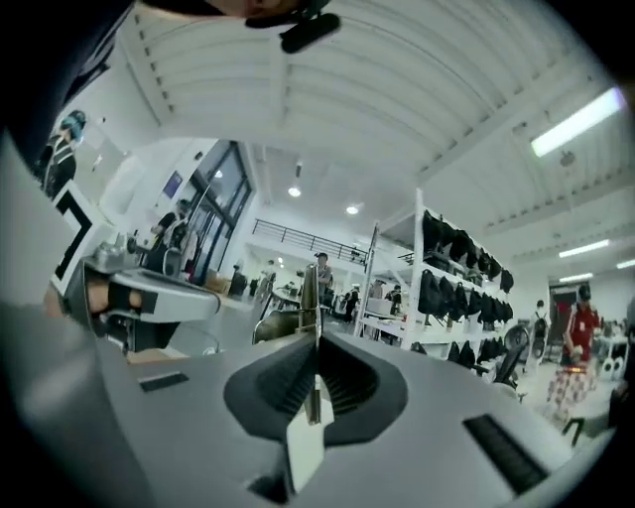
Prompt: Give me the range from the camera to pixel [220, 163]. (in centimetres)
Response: Looks like 357.5 centimetres.

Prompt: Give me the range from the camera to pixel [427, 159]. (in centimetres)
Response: Looks like 144.1 centimetres.

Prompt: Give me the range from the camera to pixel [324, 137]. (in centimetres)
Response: Looks like 157.2 centimetres.

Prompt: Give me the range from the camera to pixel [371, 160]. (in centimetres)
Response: Looks like 170.5 centimetres.

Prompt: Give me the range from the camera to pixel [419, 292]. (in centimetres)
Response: Looks like 75.2 centimetres.

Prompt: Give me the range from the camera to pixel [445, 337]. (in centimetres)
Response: Looks like 78.4 centimetres.

